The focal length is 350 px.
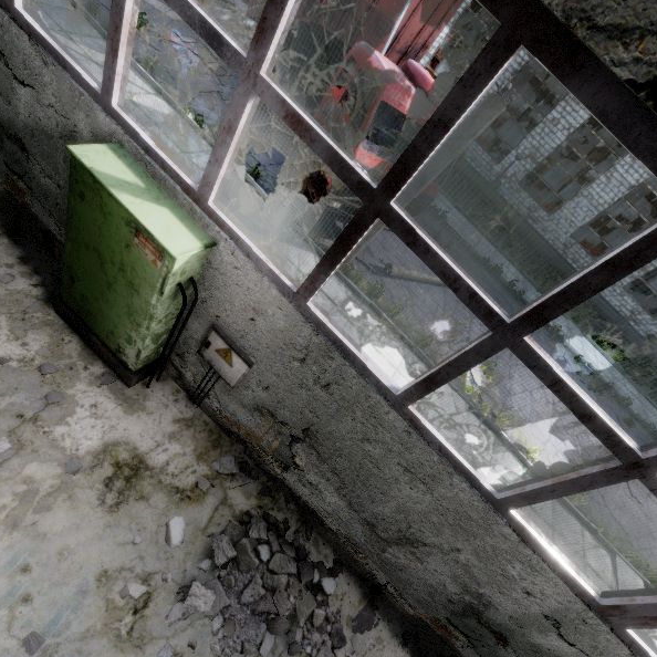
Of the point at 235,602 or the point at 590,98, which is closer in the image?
the point at 590,98

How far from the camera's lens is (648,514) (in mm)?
10796

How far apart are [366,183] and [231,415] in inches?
135

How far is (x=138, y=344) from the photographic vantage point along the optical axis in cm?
405

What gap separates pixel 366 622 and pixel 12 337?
5664 mm

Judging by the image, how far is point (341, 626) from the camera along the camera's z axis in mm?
4398

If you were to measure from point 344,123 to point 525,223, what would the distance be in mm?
15210

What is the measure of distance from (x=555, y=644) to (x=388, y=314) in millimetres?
6643

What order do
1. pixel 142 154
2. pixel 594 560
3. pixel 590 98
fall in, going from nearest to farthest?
pixel 590 98 → pixel 142 154 → pixel 594 560

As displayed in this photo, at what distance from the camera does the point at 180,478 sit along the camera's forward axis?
14.3ft

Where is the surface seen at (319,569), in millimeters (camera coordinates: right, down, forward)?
(-120, 3158, 4631)

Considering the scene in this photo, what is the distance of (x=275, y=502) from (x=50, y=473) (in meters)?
2.60

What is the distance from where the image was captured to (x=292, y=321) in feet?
11.1

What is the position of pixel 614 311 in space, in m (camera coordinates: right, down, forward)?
(15.78, -0.95, 19.36)

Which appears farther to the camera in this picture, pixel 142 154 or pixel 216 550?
pixel 216 550

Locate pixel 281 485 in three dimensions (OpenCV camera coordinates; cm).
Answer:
(-64, 215, 485)

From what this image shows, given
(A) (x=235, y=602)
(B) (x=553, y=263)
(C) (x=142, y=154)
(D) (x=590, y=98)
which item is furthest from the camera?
(B) (x=553, y=263)

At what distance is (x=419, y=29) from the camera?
923cm

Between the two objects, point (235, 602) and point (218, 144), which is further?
point (235, 602)

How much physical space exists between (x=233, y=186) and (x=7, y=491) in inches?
283

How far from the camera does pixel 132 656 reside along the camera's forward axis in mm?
3323

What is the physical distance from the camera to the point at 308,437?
408 centimetres

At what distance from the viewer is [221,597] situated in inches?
154
